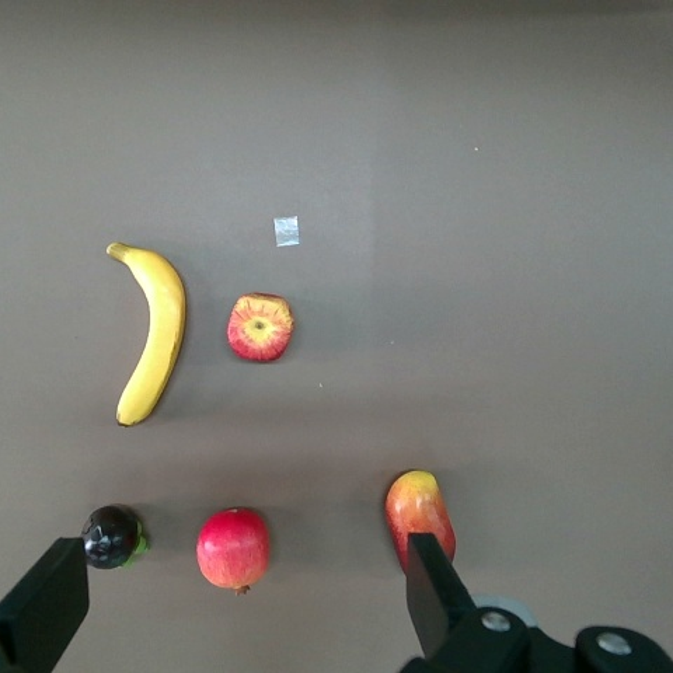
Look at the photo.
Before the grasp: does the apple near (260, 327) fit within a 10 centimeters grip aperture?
Yes.
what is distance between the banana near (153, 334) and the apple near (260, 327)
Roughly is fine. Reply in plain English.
My estimate is 11 centimeters.
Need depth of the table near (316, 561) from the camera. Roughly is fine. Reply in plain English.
61 centimeters.
